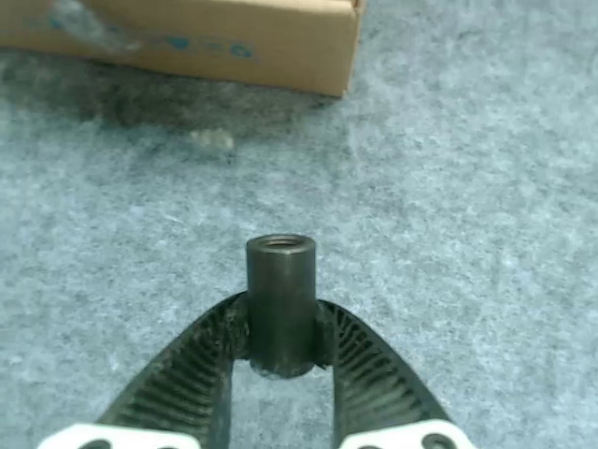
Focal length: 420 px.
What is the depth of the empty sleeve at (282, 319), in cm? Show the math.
Physical size ≈ 3.7 cm
Edges: (280, 235), (284, 377)
Apparent size = √((284 - 280)² + (377 - 235)²) = 142 px
Depth = focal length × physical size / apparent size = 420 × 3.7 / 142 = 10.9 cm
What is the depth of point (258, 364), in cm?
11.1
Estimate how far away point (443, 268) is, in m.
0.159
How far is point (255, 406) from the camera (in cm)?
15.2
